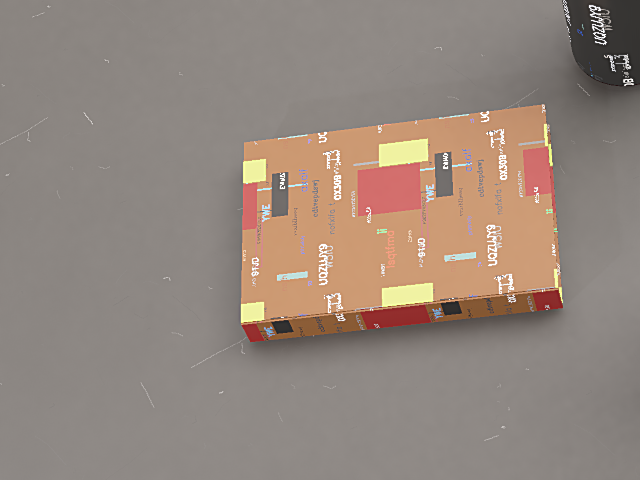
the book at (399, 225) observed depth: 1179 mm
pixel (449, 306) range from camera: 1153 mm
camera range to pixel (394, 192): 1191 mm
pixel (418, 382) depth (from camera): 1151 mm
